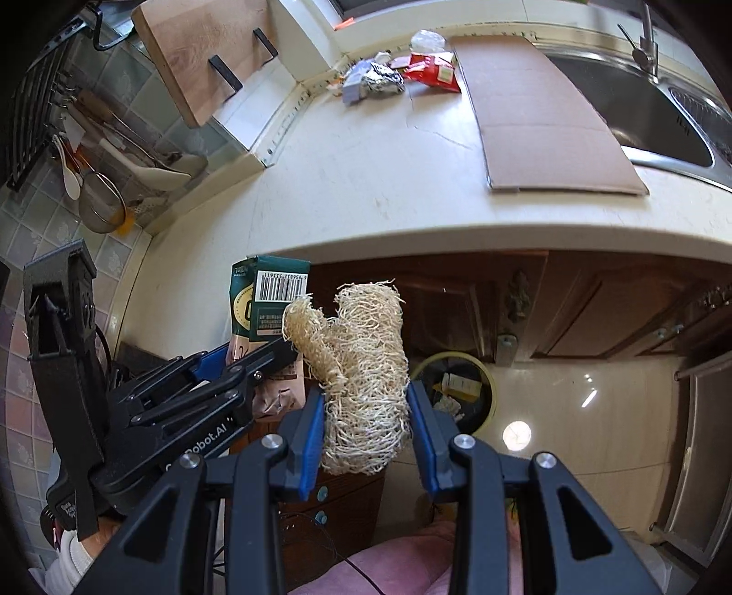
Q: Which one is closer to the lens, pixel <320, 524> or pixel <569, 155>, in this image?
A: pixel <569, 155>
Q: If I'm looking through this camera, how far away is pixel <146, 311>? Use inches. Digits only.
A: 18.1
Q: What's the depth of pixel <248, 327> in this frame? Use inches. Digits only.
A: 6.5
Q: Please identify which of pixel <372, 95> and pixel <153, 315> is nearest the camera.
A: pixel <372, 95>
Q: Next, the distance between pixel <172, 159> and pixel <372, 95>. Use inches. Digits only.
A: 14.5
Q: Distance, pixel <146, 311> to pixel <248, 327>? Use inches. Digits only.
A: 19.4
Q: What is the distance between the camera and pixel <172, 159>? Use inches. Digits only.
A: 13.9
